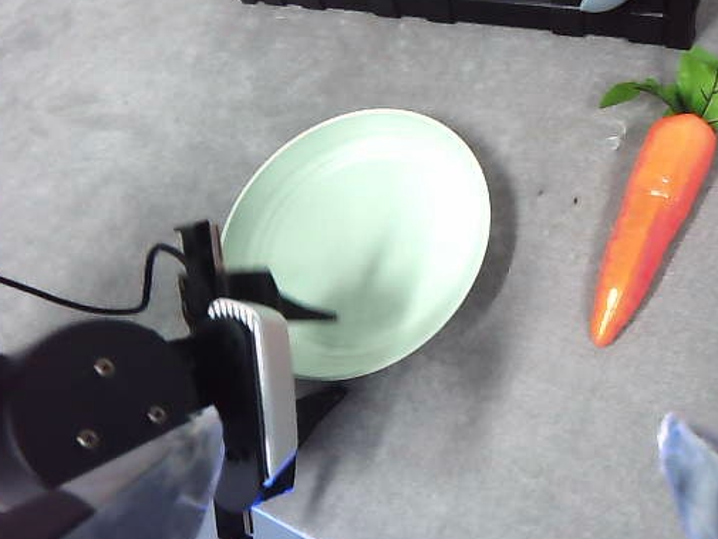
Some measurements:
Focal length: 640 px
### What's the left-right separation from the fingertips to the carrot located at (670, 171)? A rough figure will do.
12 cm right.

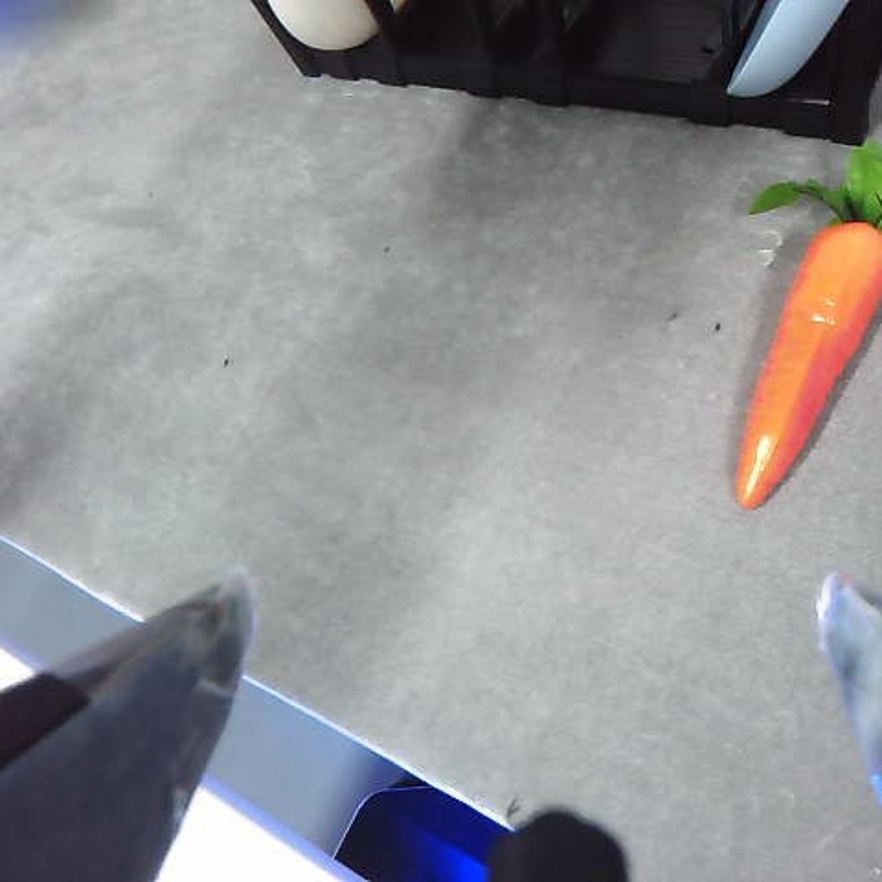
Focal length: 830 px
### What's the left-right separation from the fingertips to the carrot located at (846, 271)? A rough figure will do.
14 cm right.

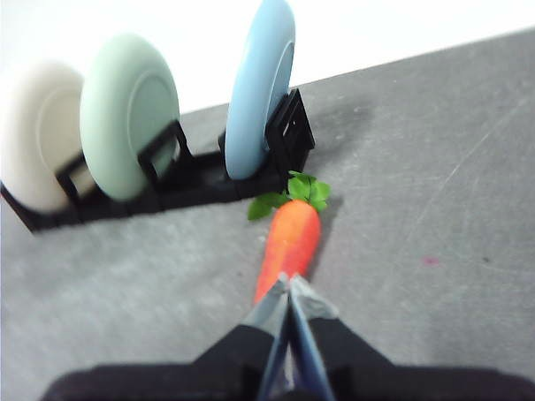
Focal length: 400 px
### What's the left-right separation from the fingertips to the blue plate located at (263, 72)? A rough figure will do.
2 cm left.

